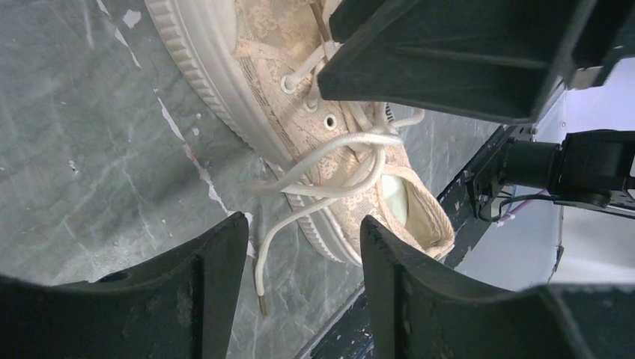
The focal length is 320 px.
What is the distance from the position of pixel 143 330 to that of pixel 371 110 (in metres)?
0.156

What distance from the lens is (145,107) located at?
161 mm

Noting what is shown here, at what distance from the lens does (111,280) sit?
75 millimetres

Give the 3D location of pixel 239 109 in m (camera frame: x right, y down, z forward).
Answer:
(-0.038, -0.035, 0.157)

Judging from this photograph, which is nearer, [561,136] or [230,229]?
[230,229]

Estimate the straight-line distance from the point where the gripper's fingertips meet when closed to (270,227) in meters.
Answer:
0.079

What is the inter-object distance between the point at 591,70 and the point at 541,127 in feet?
1.810

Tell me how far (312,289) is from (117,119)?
7.19 inches

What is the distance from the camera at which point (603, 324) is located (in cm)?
3.1

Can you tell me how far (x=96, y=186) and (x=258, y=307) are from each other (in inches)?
5.17

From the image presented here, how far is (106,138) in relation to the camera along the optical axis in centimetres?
15.2

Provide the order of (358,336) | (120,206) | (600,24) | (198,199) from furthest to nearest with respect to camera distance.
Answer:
(358,336), (198,199), (120,206), (600,24)

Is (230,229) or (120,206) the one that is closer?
(230,229)

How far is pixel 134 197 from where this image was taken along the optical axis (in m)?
0.164

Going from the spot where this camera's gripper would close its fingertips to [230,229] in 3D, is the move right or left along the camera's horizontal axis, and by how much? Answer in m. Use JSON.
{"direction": "left", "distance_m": 0.026}

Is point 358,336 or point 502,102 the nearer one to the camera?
point 502,102

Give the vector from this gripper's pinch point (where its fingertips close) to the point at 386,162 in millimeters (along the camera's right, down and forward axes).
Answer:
(47, -29, 41)

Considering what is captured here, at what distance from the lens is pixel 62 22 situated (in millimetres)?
135

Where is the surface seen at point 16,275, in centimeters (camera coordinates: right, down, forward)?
(-13.1, 4.1, 13.9)

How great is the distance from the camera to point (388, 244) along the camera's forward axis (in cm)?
10.4

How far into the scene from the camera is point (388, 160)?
0.192 metres

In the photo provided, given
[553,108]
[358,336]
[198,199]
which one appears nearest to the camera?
[198,199]

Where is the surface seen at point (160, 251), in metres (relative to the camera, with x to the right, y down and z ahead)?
(-0.086, 0.039, 0.177)

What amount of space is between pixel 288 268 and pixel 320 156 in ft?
0.380

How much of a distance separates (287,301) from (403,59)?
194mm

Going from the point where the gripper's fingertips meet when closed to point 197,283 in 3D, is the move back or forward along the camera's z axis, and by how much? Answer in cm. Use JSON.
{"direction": "back", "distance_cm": 6.3}

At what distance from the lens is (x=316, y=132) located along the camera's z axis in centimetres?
16.6
